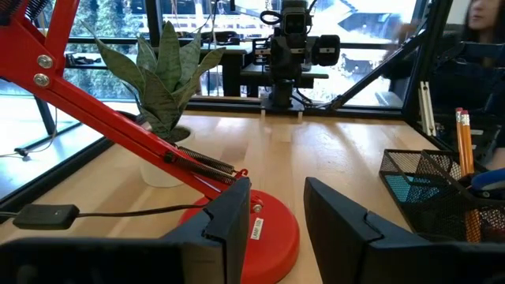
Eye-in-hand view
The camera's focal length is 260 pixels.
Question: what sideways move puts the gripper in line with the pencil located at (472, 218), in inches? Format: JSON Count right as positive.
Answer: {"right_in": 8.2}

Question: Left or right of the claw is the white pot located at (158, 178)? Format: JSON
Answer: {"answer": "left"}

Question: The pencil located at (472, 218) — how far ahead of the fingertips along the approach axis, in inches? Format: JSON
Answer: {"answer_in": 4.7}

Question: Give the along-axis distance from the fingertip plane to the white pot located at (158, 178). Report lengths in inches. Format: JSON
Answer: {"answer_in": 10.5}

